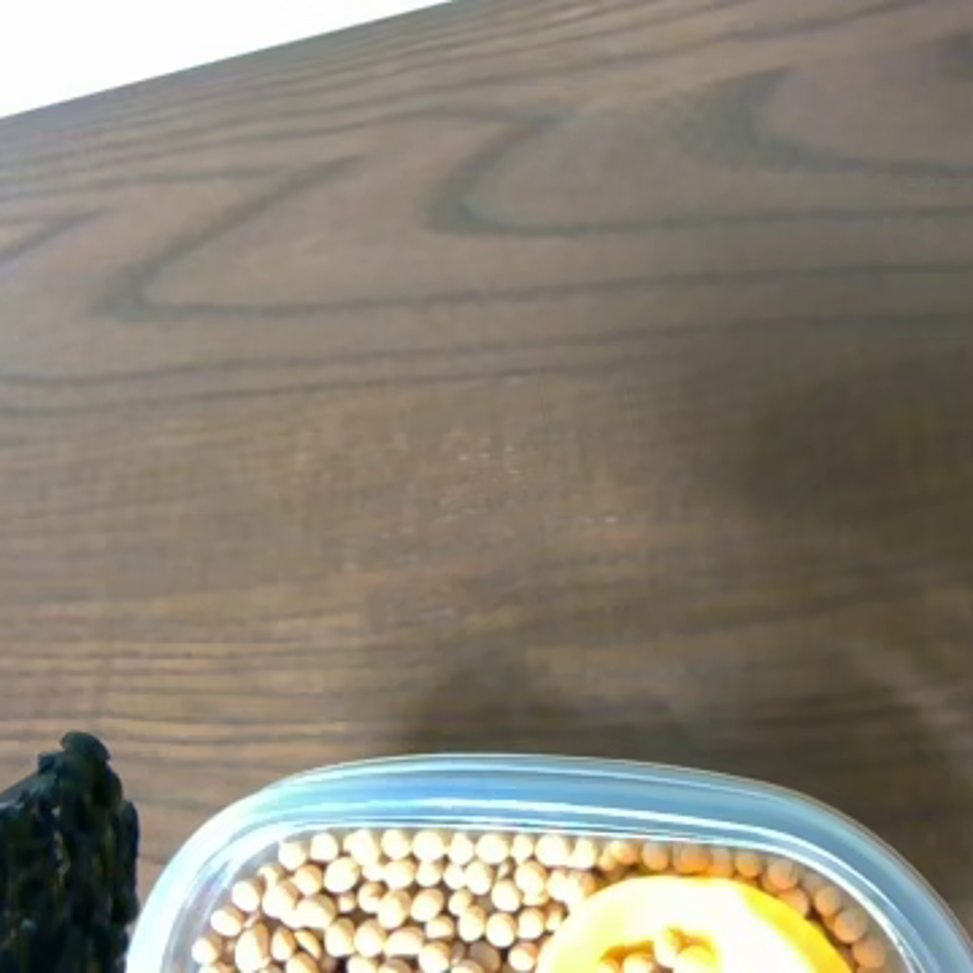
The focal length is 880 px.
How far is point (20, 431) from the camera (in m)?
0.327
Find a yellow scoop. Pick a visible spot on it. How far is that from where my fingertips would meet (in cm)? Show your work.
Where the fingertips would meet: pixel (527, 803), depth ≈ 9.5 cm
Yellow scoop: pixel (728, 917), depth ≈ 16.0 cm
Forward = object depth - fingertip depth = 16.0 - 9.5 = 6.5 cm
Right of the fingertips ≈ 3.7 cm
Down from the fingertips ≈ 4.5 cm
Distance = sqrt(forward^2 + right^2 + down^2) = sqrt(6.5^2 + 3.7^2 + 4.5^2) = 8.7 cm
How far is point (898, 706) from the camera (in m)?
0.215
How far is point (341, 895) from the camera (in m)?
0.184
